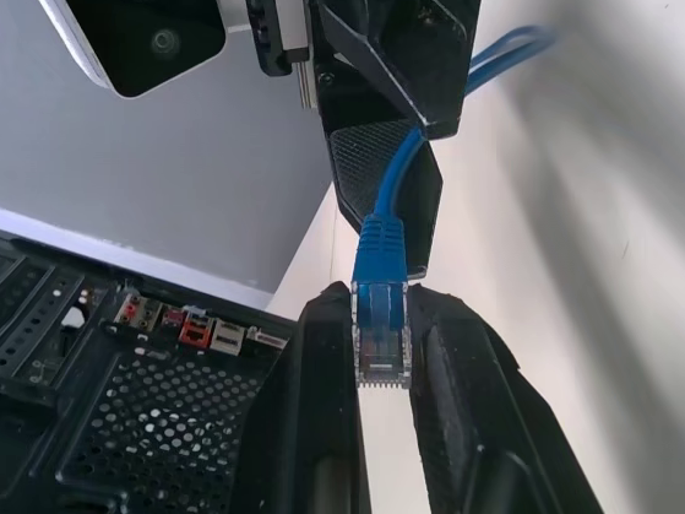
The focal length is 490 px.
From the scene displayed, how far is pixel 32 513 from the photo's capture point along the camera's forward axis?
0.226 metres

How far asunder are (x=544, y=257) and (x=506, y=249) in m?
0.027

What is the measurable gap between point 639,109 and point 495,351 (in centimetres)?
13.3

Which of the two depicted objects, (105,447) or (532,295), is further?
(105,447)

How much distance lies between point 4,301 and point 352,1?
300 mm

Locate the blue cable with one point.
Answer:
(381, 314)

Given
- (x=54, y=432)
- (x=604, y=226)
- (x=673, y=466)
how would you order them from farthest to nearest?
(x=54, y=432) > (x=604, y=226) > (x=673, y=466)

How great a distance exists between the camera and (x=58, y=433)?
0.843ft

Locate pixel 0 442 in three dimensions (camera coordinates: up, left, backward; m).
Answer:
(-0.096, 0.176, -0.244)

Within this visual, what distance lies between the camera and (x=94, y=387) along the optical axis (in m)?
0.284

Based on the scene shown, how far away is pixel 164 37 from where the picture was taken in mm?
141

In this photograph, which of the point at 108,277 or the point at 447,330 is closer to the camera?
the point at 447,330

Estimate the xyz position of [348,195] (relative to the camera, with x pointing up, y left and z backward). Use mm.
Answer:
(18, -2, -141)

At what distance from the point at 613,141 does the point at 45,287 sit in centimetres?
33.4

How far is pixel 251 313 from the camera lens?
1.247 feet

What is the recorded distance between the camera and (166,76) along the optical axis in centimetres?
14.7

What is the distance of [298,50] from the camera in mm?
153

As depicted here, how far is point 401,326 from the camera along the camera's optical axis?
0.089m
